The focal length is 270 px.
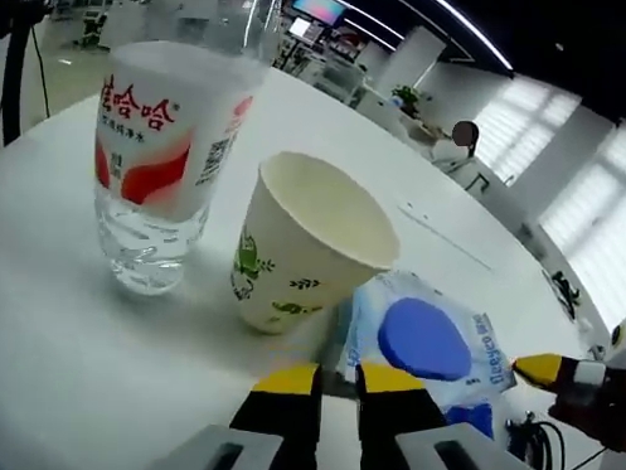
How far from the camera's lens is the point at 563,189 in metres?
1.916

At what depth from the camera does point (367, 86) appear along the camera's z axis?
8.995 ft

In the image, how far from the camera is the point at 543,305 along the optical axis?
570 mm

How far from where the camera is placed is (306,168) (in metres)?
0.136

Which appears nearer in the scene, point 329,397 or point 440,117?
point 329,397

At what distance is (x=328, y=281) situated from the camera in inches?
4.16

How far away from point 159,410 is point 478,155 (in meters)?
4.488

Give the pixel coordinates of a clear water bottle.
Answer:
[160, 155]

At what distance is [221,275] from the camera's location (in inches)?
6.26

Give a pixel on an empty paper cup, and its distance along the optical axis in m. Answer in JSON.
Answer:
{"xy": [305, 243], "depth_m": 0.095}

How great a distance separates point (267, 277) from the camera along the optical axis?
0.372 ft

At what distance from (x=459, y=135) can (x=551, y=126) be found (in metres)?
1.890

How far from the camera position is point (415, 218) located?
1.315 feet

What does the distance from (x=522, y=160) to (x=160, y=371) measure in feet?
12.870

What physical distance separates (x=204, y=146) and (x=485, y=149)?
4.434 metres

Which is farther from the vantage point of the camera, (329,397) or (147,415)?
(329,397)

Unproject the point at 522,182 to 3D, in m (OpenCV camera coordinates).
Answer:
(2.597, -0.712, 2.544)

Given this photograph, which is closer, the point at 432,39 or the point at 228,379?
the point at 228,379

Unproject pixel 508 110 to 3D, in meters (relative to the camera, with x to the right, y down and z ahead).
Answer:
(3.070, -2.088, 3.091)

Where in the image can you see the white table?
(53,350)
